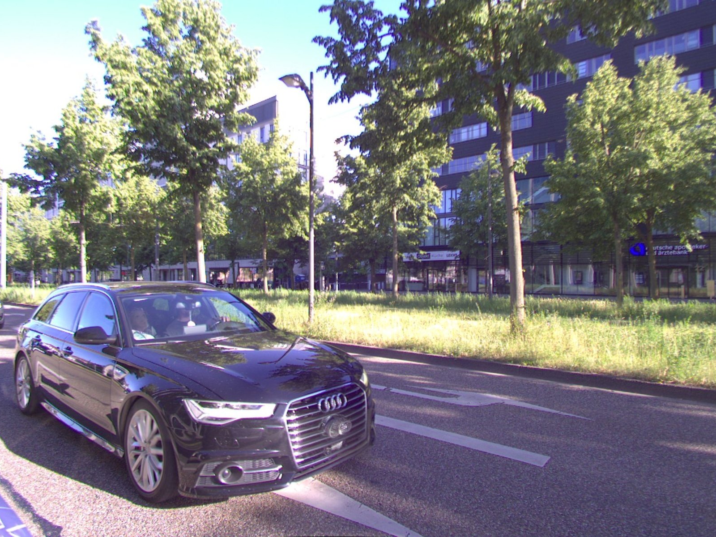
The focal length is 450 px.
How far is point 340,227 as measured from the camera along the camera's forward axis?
35.6 meters

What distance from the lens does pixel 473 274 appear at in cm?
4707

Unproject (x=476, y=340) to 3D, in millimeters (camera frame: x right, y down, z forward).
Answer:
(2070, 1221, 7955)

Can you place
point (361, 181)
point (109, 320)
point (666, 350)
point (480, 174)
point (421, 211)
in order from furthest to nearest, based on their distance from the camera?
1. point (480, 174)
2. point (421, 211)
3. point (361, 181)
4. point (666, 350)
5. point (109, 320)

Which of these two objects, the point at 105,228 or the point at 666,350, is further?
the point at 105,228

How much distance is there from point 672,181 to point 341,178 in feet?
47.8

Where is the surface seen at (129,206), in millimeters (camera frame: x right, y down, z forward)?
(-20664, -5447, 39272)

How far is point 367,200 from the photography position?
2316 cm

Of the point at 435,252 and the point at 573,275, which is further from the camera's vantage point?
the point at 435,252

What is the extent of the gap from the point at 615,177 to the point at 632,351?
12.1m

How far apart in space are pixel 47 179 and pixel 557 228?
22.3 metres

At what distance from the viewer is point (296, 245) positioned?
41.7m

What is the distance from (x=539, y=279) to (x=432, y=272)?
35.4 feet

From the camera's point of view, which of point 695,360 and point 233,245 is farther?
point 233,245

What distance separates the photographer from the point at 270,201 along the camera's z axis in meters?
28.8

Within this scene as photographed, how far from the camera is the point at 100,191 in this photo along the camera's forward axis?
2326cm

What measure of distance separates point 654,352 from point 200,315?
6.75 m

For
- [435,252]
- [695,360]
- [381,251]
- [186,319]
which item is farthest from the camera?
[435,252]

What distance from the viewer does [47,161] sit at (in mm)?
19610

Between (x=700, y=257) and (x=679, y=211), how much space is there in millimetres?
14411

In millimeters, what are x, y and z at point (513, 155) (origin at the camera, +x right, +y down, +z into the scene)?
(2691, -1916, 7922)

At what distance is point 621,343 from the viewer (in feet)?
24.2

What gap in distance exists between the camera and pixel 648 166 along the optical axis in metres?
17.0
